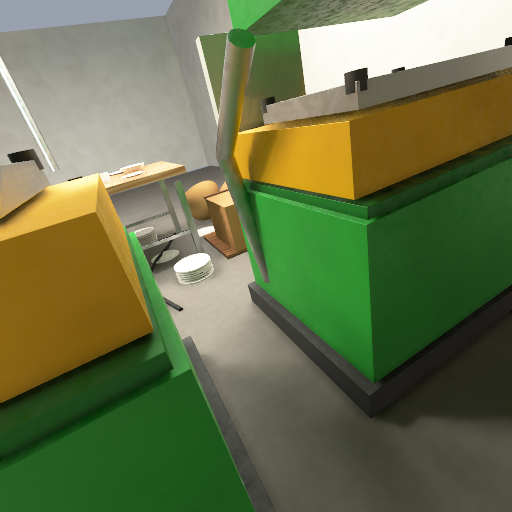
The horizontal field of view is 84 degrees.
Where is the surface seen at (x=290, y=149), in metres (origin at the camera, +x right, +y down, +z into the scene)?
(0.126, -0.389, 1.042)

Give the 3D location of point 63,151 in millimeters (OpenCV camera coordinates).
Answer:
(-4950, -2687, 7344)

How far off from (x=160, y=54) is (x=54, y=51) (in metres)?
2.44

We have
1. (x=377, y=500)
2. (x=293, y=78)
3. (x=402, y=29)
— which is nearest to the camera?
(x=377, y=500)

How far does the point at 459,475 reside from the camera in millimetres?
905

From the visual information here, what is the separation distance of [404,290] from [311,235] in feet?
1.23

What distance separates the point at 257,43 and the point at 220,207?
4.466 feet

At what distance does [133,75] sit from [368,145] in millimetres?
8788

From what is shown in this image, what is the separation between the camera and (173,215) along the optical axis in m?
3.52

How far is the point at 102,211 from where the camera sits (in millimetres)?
508

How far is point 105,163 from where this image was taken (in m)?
7.84

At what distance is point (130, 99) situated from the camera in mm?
7652

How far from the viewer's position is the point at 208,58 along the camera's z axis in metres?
1.34

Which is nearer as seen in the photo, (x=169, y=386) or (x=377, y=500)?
(x=169, y=386)

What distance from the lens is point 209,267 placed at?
2.44 metres

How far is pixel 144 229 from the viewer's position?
359.9cm

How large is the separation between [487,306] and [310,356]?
0.84m

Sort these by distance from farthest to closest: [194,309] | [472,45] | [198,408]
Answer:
[472,45]
[194,309]
[198,408]

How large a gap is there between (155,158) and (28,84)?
313.1 cm

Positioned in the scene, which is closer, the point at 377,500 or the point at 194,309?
the point at 377,500

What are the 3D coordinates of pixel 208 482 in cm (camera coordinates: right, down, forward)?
(-9.5, 45.4, 57.2)

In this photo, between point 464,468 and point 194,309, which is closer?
point 464,468

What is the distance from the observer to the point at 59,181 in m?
7.50
